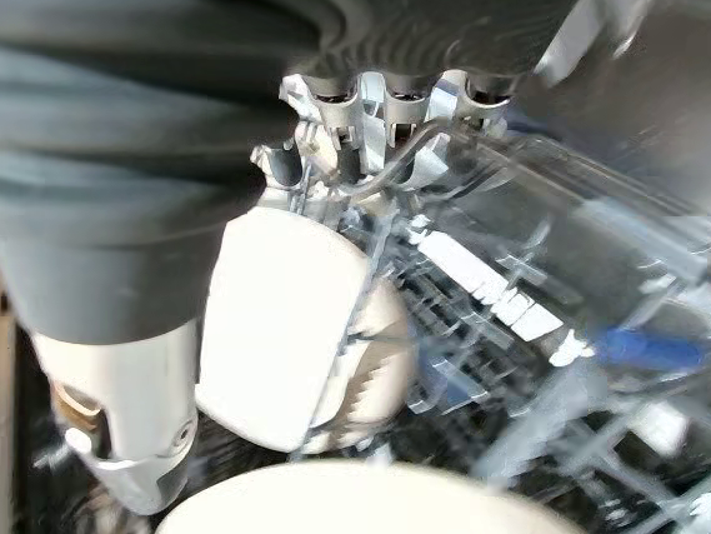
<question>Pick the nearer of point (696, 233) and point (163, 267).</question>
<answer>point (163, 267)</answer>
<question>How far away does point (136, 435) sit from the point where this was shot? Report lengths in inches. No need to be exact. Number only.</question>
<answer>3</answer>
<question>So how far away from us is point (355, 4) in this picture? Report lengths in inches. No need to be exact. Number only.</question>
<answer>2</answer>
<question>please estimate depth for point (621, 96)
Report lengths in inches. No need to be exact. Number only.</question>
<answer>7</answer>
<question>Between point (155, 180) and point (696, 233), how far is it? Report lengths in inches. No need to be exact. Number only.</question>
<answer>8</answer>
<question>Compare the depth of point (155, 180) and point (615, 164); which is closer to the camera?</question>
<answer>point (155, 180)</answer>
